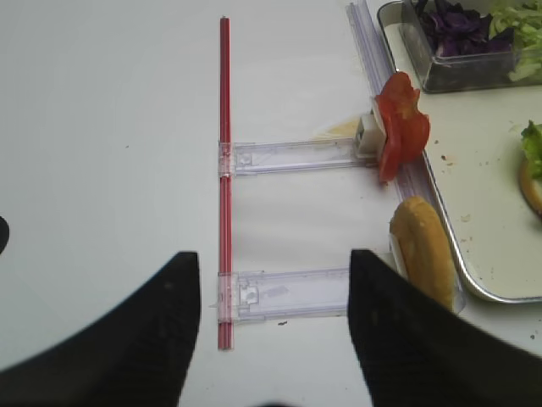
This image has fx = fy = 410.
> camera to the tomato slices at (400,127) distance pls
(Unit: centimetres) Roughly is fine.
36 cm.
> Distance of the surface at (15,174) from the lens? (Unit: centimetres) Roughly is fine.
41 cm or so.
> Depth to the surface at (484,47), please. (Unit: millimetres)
Looks like 443 mm.
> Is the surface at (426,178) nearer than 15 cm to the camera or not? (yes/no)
no
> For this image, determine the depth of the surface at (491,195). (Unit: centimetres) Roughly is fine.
Approximately 37 cm.
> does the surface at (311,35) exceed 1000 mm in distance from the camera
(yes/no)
no
